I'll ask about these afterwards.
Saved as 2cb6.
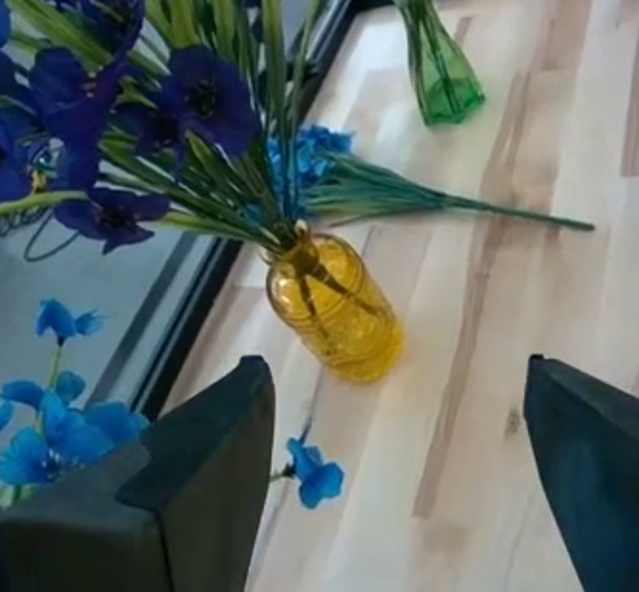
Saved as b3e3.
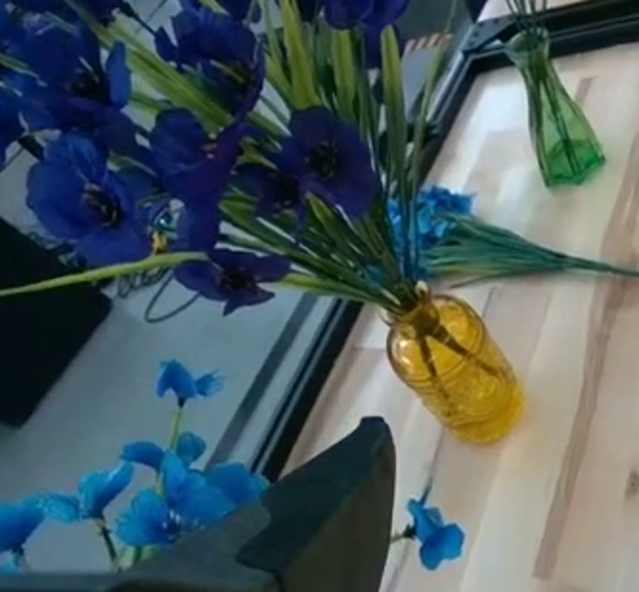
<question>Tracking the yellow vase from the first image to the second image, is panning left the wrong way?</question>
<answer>yes</answer>
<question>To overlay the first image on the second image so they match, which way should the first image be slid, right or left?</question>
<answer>right</answer>
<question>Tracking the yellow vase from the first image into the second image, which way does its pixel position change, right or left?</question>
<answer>right</answer>
